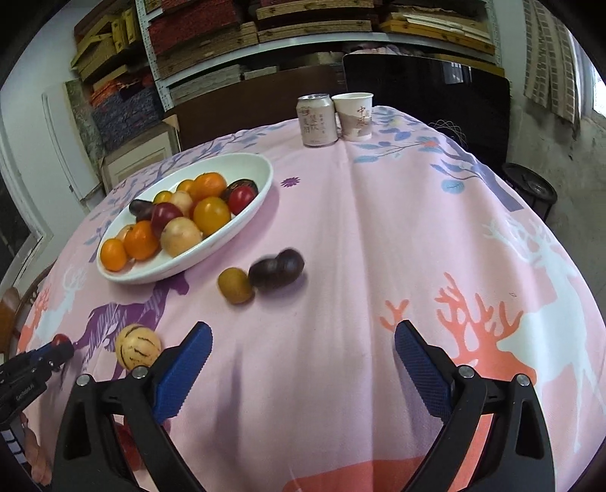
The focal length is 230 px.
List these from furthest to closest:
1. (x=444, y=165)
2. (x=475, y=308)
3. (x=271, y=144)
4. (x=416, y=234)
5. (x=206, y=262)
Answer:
1. (x=271, y=144)
2. (x=444, y=165)
3. (x=206, y=262)
4. (x=416, y=234)
5. (x=475, y=308)

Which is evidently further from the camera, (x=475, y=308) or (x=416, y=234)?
(x=416, y=234)

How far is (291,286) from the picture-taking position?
0.177 meters

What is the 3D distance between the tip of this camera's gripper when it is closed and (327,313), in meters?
0.026

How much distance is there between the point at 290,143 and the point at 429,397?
0.438m

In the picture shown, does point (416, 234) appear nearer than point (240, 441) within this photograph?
No

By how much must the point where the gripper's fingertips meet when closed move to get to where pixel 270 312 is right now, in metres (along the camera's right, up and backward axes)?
(-0.026, -0.002, -0.035)

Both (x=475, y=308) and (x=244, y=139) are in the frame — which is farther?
(x=244, y=139)

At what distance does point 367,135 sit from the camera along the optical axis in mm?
366

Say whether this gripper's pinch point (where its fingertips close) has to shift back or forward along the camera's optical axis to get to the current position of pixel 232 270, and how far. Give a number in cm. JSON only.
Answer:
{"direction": "forward", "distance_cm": 4.0}

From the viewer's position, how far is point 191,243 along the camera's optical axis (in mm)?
189

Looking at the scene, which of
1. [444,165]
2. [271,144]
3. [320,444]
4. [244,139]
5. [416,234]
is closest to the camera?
[320,444]

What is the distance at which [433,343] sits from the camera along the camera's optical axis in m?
0.115

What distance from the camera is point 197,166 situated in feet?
1.109

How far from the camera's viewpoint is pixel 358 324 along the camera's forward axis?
0.458 ft

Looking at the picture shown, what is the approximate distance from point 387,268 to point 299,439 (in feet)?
0.418

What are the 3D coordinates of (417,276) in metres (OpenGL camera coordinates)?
(0.078, -0.013, -0.149)

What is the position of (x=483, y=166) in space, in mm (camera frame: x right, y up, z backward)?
(256, 133, -243)

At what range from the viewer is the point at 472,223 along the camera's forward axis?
18.0cm

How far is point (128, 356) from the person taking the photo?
12.2cm

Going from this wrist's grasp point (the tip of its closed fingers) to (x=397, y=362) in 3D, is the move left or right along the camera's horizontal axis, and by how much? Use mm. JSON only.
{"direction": "right", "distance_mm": 52}

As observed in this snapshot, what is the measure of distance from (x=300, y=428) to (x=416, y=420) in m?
0.063

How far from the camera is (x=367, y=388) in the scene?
11.0cm

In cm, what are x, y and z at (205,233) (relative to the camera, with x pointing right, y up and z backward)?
(-9.7, 2.4, -21.2)

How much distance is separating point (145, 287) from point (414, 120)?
55.1cm

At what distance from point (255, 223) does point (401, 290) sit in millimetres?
162

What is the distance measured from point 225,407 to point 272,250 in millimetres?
137
